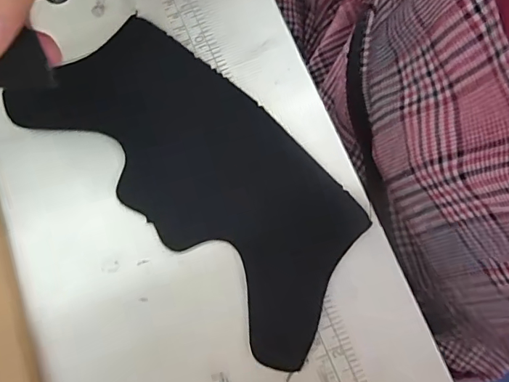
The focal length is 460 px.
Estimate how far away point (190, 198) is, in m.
0.272
